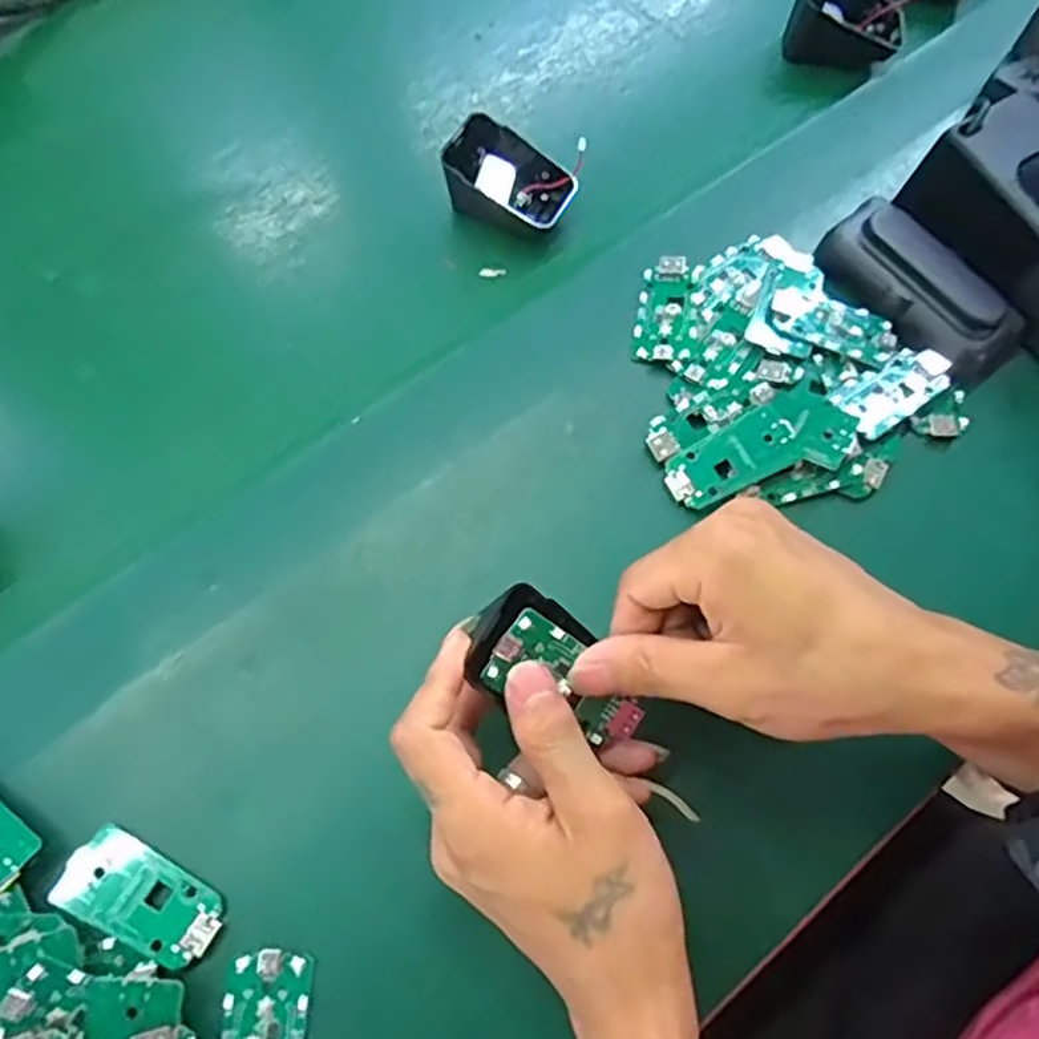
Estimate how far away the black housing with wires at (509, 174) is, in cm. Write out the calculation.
Edge pixels: (446, 144), (558, 222)
Actual size ≈ 7.6 cm
Size in the image = √((558 − 446)² + (222 − 144)²) = 136 px
Focal length ≈ 780 px
Depth = focal length × actual size ÷ size in the image = 780 × 7.6 ÷ 136 = 43.6 cm
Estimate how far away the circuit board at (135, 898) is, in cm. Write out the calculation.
Edge pixels: (69, 856), (212, 942)
Actual size ≈ 6.5 cm
Size in the image = √((212 − 69)² + (942 − 856)²) = 167 px
Depth = focal length × actual size ÷ size in the image = 780 × 6.5 ÷ 167 = 30.4 cm
